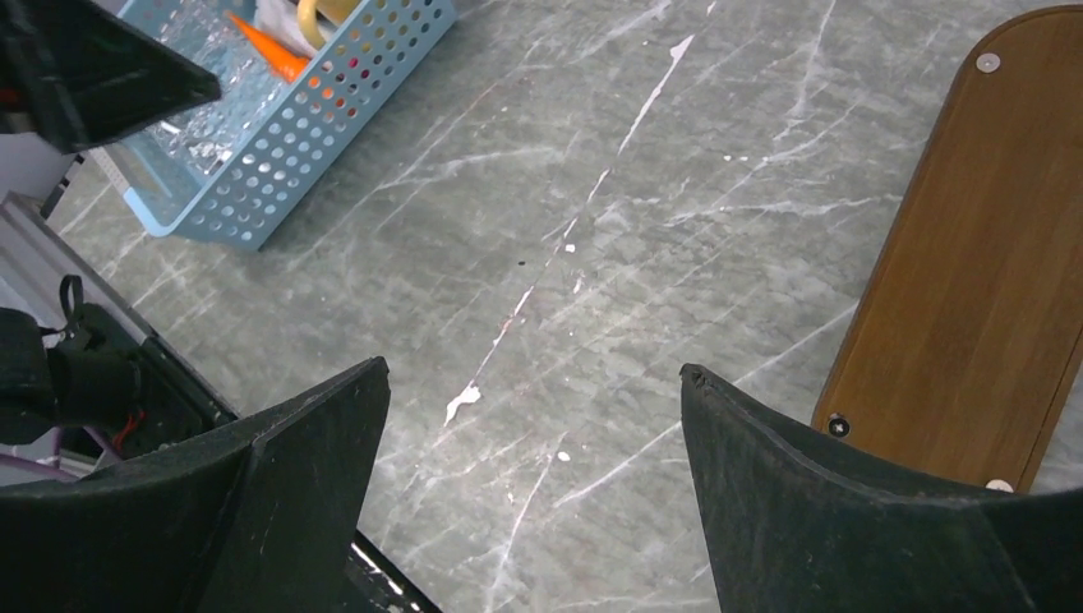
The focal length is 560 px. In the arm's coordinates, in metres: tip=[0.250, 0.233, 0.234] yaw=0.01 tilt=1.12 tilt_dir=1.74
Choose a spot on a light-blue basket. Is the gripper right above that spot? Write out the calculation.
Light-blue basket: at (227, 207)
Going straight down, the gripper lands at: (653, 405)
Gap right in the picture ≈ -0.309 m
Gap up in the picture ≈ 0.151 m
Picture right, in the arm's axes = (cos(yaw), sin(yaw)) = (cos(0.01), sin(0.01)) = (1.000, 0.010)
Picture up, in the arm's axes = (-sin(yaw), cos(yaw)) = (-0.010, 1.000)
Move = gap right × picture right + gap up × picture up = -0.309 × (1.000, 0.010) + 0.151 × (-0.010, 1.000) = (-0.311, 0.148) m
New position = tip + move = (0.250, 0.233) + (-0.311, 0.148) = (-0.061, 0.381) m
Length of the move = √((-0.311)² + 0.148²) = 0.344 m
Lined up (within 0.02 m)? 0.344 ≥ 0.02, so no
